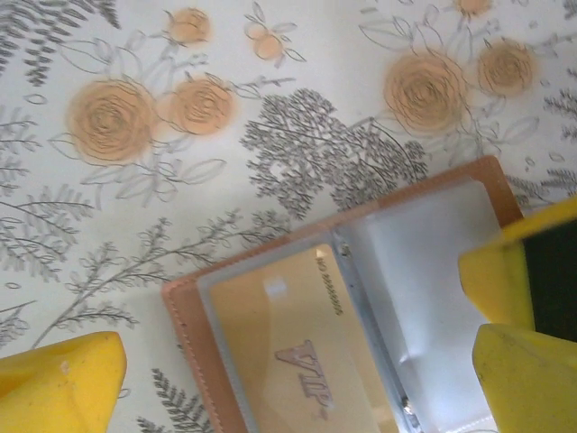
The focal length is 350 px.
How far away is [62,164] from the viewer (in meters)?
0.157

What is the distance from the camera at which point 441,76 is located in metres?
0.167

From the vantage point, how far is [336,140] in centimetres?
16.3

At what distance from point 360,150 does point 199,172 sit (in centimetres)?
7.4

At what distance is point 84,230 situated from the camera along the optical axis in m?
0.155

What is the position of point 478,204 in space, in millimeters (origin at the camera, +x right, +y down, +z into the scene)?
(83, -6, 156)

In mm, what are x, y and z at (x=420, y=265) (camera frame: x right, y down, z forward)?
(56, 21, 152)

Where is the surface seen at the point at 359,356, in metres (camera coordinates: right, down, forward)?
(0.028, 0.058, 0.146)

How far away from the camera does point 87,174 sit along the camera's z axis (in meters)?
0.157

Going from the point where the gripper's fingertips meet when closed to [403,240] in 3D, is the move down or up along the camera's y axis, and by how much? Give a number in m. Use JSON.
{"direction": "up", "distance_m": 0.024}

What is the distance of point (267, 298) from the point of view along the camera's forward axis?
5.87 inches

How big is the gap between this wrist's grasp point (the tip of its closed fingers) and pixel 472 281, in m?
0.067

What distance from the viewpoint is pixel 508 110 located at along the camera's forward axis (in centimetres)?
16.7

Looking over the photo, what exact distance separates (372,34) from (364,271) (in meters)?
0.113

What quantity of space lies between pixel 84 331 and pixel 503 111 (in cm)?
21.7

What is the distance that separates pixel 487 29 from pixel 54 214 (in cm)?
22.2

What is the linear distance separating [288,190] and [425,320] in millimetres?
82

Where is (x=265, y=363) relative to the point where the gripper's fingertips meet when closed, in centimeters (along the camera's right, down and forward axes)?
(-1.3, 2.7, 5.4)

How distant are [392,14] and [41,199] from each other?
7.29 inches

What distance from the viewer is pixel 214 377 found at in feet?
0.494

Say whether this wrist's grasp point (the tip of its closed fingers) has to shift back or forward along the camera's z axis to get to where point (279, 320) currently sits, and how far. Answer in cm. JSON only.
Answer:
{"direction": "forward", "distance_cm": 5.4}

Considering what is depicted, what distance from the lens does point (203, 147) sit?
16.0 cm
